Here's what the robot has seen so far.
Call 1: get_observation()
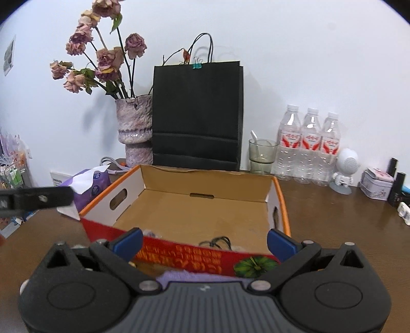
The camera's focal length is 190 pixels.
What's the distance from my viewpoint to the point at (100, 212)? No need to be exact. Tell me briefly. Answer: Close to 32 centimeters.
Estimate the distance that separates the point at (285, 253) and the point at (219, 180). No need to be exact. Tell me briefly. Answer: It's about 33 centimeters.
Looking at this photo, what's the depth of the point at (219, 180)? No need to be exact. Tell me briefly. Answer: Around 43 centimeters.
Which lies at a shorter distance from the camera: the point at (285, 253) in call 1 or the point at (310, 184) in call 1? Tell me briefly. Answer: The nearer one is the point at (285, 253) in call 1.
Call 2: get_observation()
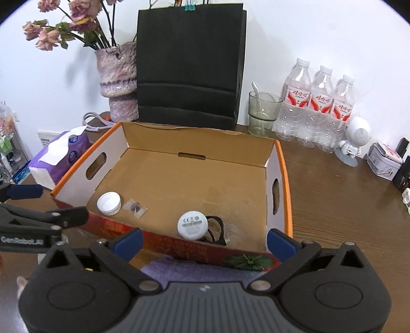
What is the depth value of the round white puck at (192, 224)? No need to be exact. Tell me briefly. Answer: About 24 centimeters.
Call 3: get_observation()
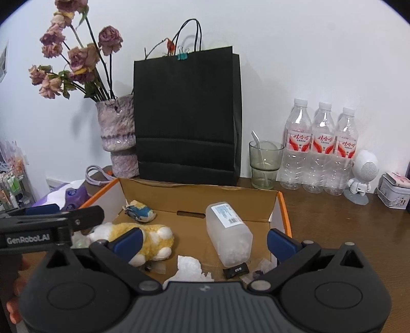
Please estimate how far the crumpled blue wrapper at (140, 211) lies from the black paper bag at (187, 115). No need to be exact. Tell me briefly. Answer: They're about 22 centimeters apart.
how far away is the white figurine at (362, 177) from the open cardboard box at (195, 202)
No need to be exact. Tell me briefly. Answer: I get 41 centimeters.
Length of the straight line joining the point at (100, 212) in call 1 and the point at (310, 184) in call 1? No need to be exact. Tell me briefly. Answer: I get 56 centimeters.
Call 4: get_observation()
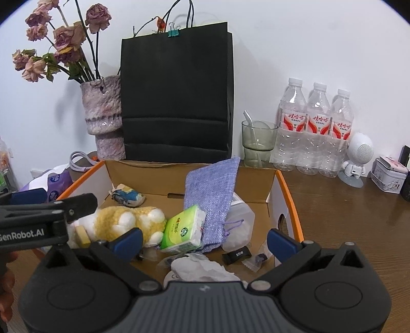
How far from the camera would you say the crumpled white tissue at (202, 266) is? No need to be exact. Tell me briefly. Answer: It's roughly 17 centimeters from the lens.
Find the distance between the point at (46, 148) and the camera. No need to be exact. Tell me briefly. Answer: About 69 centimeters from the camera.
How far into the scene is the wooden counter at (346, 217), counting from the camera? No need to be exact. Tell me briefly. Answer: Roughly 29 centimeters.
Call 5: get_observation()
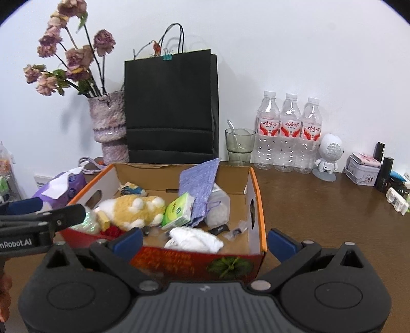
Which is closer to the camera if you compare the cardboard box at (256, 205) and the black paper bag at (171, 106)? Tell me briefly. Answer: The cardboard box is in front.
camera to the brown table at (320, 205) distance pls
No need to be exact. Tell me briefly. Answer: About 39 centimeters.
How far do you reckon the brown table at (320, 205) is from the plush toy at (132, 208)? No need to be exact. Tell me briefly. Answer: Close to 39 centimeters.
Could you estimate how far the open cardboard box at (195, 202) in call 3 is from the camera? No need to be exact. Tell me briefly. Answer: Its depth is about 36 centimeters.
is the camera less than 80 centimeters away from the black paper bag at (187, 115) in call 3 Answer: yes
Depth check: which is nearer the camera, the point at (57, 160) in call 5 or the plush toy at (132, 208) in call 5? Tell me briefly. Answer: Closer: the plush toy at (132, 208) in call 5
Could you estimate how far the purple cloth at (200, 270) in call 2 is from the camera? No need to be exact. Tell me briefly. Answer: 21 centimeters or so.
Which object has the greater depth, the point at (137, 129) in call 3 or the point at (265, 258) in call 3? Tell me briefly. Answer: The more distant is the point at (137, 129) in call 3.
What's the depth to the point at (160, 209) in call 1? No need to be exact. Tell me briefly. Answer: The depth is 41 centimeters.
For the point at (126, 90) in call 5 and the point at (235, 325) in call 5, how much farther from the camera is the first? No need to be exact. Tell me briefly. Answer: Just about 40 centimeters.
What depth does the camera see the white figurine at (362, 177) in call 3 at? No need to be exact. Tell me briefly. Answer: 35 centimeters or so.
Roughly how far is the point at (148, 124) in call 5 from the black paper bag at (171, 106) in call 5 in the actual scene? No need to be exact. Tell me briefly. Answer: Close to 8 centimeters.
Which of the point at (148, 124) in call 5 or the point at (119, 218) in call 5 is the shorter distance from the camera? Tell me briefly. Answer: Closer: the point at (119, 218) in call 5
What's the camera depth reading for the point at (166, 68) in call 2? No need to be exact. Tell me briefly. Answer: Depth: 37 centimeters.
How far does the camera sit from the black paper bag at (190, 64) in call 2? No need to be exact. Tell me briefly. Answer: Around 35 centimeters.
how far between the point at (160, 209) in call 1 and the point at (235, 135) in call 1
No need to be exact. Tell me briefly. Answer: About 25 centimeters.
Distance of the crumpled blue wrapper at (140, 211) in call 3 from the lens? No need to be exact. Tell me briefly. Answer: 35 centimeters from the camera.
